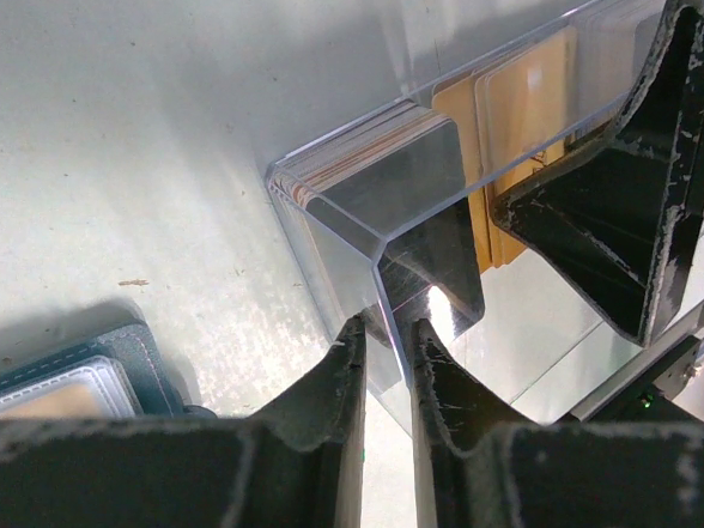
depth of pixel (340, 156)
Give it in millimetres. Tell me briefly.

Its depth is about 153 millimeters.

Say how far pixel (84, 321) is from pixel (204, 272). Give it in millimetres. Tell me briefly.

Around 35 millimeters, point to point.

What's nearer the camera in this picture, pixel (84, 321) or pixel (687, 18)? Tell me briefly.

Pixel (687, 18) is closest.

In this picture, how far from the camera is pixel (660, 388) in millimetres? Tell me briefly.

About 433 millimeters.

Based on this photo, what's the distance between pixel (316, 26) and pixel (687, 18) in millimetres? Tell me briefly.

About 94 millimeters apart.

Distance from camera to pixel (204, 272): does it exceed 100 millimeters? Answer yes or no.

Yes.

